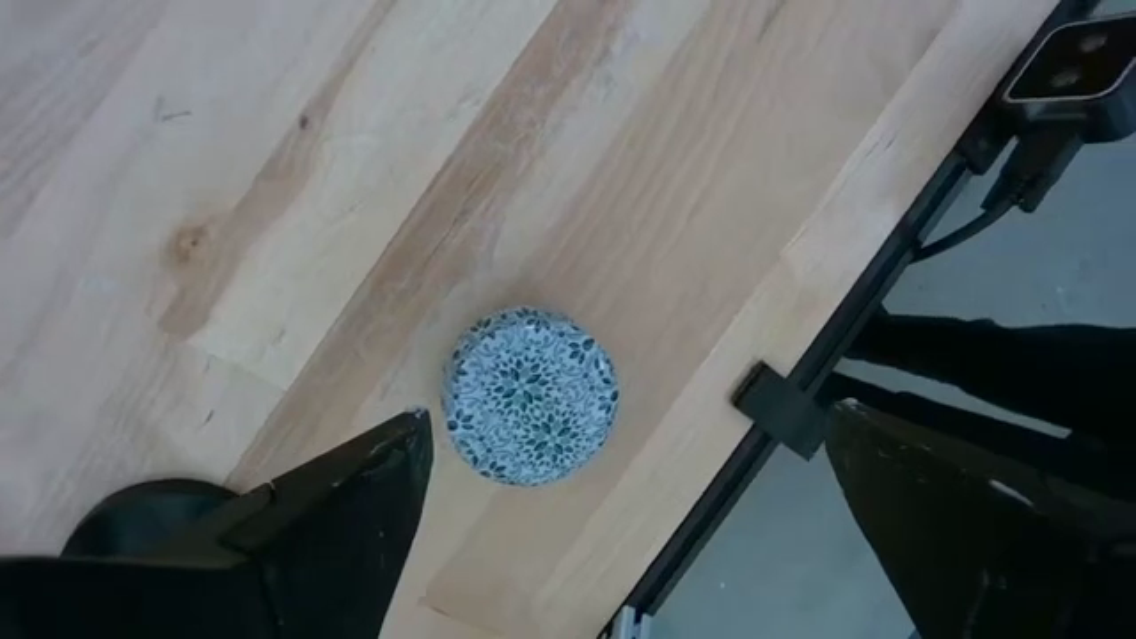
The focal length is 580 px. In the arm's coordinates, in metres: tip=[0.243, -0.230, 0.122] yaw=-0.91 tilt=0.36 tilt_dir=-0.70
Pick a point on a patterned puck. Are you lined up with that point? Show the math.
Patterned puck: at (529, 394)
Spot straight below the gripper: (506, 309)
Error right in the image ≈ 0.005 m
Error up in the image ≈ -0.028 m
Image right, in the arm's axes = (cos(yaw), sin(yaw)) = (cos(-0.91), sin(-0.91)) = (0.614, -0.790)
Image up, in the arm's axes = (-sin(yaw), cos(yaw)) = (0.790, 0.614)
Move = error right · image right + error up · image up = 0.005 · (0.614, -0.790) + (-0.028) · (0.790, 0.614) = (-0.019, -0.021) m
Goal = tip + move = (0.243, -0.230) + (-0.019, -0.021) = (0.224, -0.251) m
Distance to move = √((-0.019)² + (-0.021)²) = 0.028 m
Lined up (within 0.02 m)? 0.028 ≥ 0.02, so no
